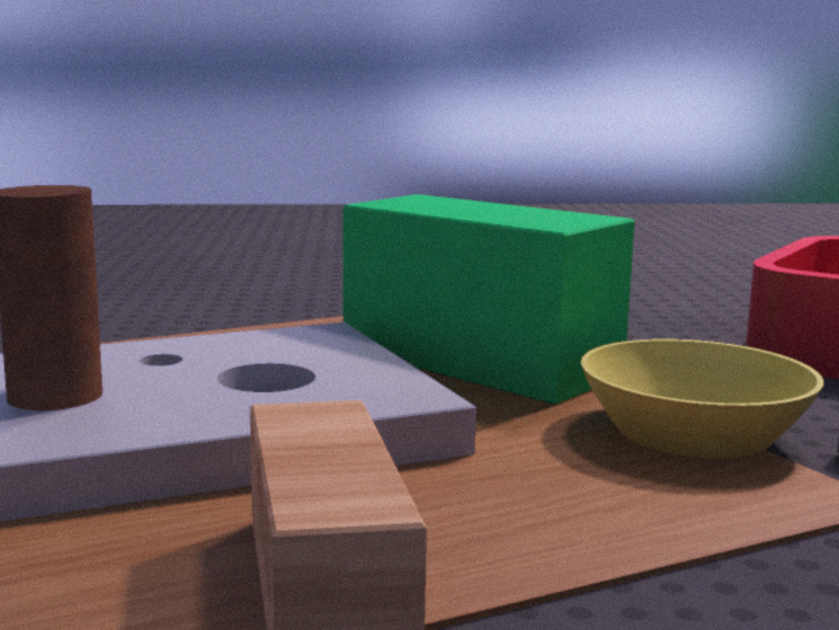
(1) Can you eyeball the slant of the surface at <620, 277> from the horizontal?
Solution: roughly 90 deg
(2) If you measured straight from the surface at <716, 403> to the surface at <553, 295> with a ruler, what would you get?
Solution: roughly 6.8 centimeters
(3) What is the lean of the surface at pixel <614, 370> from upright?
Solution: roughly 30 deg
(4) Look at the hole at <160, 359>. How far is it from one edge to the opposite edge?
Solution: roughly 1.4 centimeters
